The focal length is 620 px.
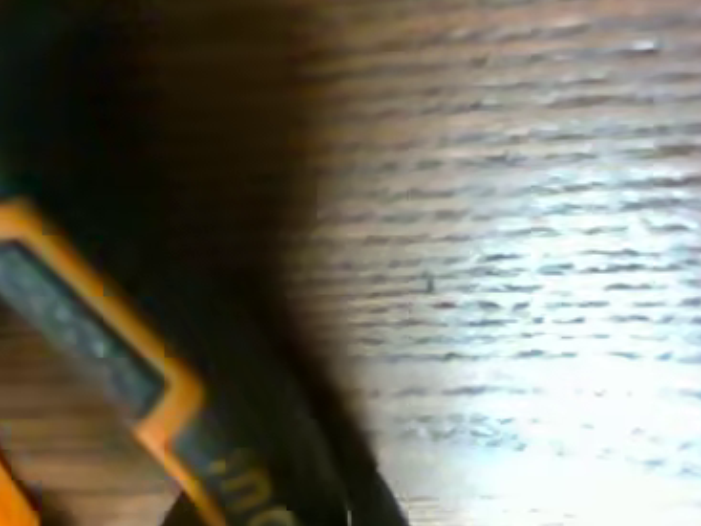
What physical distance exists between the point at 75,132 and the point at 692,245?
0.069 metres

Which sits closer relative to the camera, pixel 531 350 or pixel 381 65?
pixel 381 65

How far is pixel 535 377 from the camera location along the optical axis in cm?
8.6

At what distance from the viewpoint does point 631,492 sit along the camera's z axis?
0.324ft

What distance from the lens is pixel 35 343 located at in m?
0.080

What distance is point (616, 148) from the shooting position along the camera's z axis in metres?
0.069

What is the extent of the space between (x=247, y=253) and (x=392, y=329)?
0.021m

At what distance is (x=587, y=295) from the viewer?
0.260 ft

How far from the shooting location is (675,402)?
3.50 inches

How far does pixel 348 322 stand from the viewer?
80 millimetres

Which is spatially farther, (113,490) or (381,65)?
(113,490)

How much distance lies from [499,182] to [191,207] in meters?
0.035

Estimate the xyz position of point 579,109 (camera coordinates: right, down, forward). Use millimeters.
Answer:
(23, -16, 67)

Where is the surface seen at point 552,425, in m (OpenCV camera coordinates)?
(0.028, 0.023, 0.091)

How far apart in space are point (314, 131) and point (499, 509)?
2.71 inches

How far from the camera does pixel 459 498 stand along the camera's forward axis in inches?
3.90

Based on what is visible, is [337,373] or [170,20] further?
[337,373]

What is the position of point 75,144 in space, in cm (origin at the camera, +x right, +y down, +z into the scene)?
(-2.7, -1.2, 5.9)

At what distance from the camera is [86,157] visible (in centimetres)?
6.0
